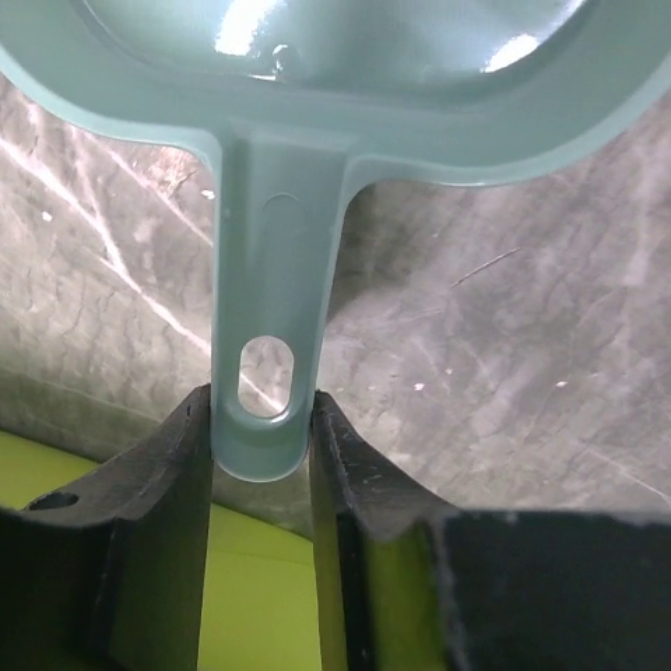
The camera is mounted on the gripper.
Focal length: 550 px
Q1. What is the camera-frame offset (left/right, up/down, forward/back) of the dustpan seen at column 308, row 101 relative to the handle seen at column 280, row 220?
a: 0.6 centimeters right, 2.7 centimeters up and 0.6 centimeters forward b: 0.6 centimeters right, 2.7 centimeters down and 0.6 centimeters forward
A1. a

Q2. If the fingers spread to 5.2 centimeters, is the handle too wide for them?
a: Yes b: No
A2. b

